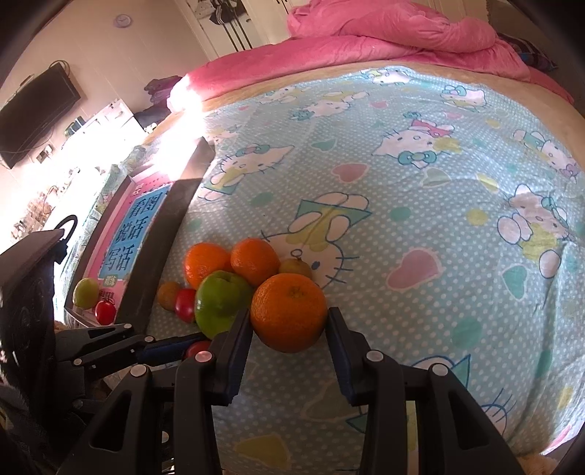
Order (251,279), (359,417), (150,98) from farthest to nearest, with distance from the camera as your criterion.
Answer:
(150,98) > (251,279) > (359,417)

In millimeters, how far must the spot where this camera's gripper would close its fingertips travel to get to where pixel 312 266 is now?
48

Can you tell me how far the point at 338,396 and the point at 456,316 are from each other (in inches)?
3.24

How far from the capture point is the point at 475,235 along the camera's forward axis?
121 millimetres

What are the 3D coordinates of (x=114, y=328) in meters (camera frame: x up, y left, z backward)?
(-0.058, 0.139, -0.131)

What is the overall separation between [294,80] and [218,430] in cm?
62.9

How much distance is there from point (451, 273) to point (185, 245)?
239 mm

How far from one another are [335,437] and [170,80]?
2516mm

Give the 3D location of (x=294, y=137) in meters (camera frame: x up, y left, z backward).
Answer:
(0.157, -0.006, -0.268)

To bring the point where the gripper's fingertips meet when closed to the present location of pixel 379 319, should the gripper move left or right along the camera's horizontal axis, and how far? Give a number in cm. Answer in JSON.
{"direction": "right", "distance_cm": 5.2}

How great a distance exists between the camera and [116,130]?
1.003 m

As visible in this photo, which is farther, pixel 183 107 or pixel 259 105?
pixel 183 107

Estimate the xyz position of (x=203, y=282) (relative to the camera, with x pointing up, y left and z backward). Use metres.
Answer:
(-0.018, 0.059, -0.143)

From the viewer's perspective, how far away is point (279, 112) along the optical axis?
1.097ft

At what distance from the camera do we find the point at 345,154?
215 mm

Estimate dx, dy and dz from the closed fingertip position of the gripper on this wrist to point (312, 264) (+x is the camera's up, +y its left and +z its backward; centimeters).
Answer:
(3.0, -1.5, -3.6)

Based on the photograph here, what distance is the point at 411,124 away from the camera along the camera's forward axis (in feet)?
0.695

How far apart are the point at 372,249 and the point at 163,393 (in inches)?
5.84

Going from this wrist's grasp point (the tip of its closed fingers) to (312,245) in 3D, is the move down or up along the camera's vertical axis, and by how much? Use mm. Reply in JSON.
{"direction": "up", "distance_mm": 44}

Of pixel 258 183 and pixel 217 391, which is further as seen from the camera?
pixel 258 183

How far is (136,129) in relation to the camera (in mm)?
1156

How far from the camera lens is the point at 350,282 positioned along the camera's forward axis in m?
0.146

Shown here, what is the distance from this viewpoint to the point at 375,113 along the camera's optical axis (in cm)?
24.7

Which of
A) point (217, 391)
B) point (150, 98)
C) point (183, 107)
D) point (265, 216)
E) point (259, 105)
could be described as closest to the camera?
point (217, 391)

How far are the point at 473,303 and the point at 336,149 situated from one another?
0.662ft

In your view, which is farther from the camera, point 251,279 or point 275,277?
point 251,279

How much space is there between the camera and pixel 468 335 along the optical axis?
0.093m
